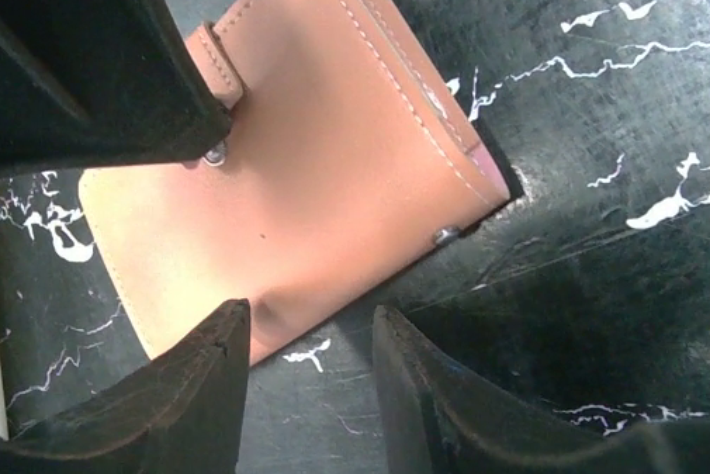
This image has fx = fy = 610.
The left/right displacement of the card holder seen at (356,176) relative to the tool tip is 0.4 in to the right.
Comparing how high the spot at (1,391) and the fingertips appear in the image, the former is lower.
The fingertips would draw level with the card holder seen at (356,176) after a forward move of 0.7 in.
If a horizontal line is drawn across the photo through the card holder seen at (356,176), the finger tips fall below it.
